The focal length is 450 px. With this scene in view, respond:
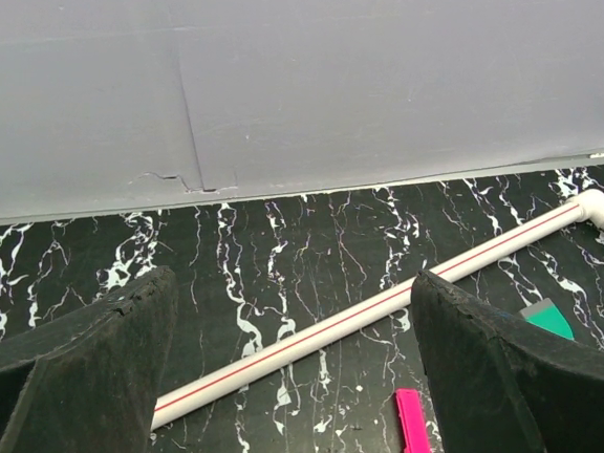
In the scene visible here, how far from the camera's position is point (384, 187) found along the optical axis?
61.5cm

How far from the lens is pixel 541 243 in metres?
0.572

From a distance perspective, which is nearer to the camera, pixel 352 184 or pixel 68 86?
pixel 68 86

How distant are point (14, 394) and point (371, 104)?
50.1 cm

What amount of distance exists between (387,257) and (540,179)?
259 mm

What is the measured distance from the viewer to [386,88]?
507 millimetres

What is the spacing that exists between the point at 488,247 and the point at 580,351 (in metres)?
0.482

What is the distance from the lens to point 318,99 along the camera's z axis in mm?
505

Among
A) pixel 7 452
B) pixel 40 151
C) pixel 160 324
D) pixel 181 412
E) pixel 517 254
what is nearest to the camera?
pixel 7 452

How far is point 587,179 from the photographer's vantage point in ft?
2.065

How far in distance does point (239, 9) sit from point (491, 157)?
404mm

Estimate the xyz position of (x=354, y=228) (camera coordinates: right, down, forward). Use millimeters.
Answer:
(67, 2, 578)

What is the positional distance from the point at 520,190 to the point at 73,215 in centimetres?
59.3

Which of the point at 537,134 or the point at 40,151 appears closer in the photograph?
the point at 40,151

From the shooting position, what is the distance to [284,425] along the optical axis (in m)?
0.451

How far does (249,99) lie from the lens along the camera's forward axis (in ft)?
1.609

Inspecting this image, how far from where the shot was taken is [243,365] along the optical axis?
455 mm

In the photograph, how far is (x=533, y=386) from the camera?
7.2 cm

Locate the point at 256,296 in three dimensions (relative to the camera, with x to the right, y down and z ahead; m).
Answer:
(-0.053, 0.080, 0.524)

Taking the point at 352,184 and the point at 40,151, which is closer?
the point at 40,151

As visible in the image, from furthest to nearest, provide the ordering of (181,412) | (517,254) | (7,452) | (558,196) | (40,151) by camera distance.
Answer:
(558,196), (517,254), (40,151), (181,412), (7,452)

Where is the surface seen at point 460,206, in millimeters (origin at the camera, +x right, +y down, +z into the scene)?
(210, -27, 600)

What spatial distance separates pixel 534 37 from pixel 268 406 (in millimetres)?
480
